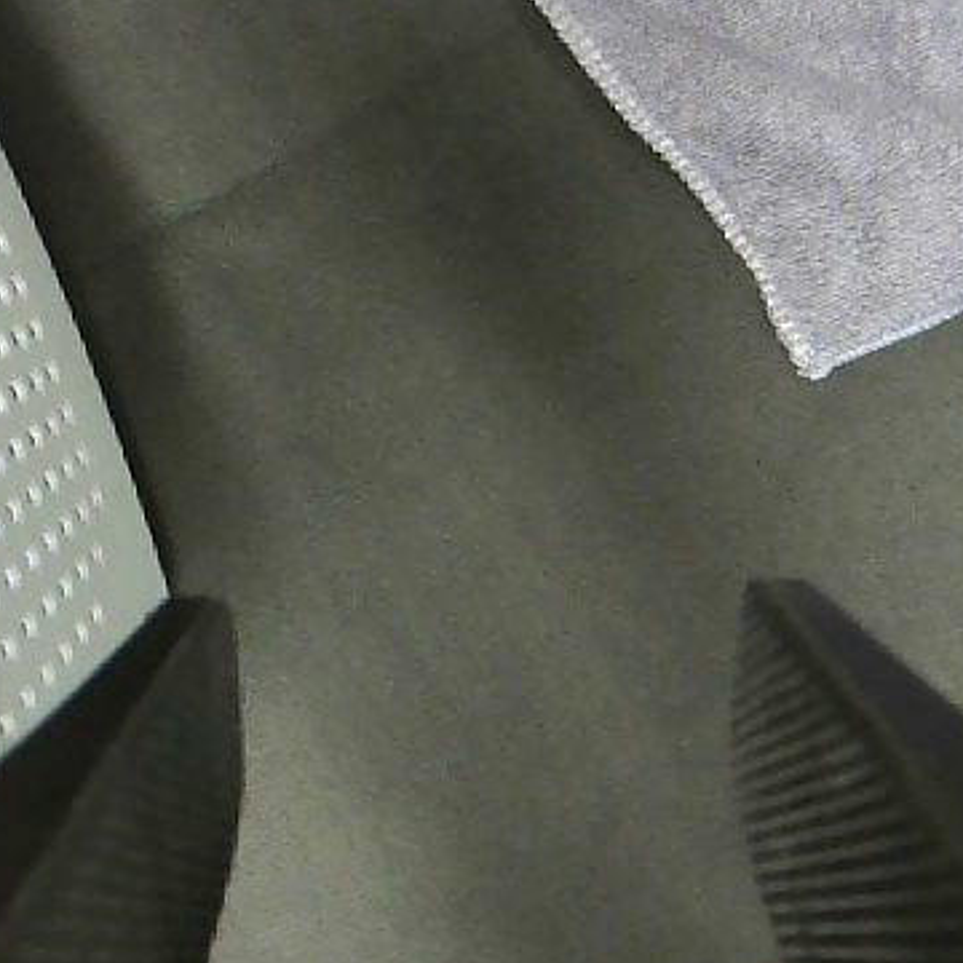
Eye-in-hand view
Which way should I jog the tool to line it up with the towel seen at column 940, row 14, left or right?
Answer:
right
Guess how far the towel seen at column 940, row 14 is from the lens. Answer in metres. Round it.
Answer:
approx. 0.31 metres
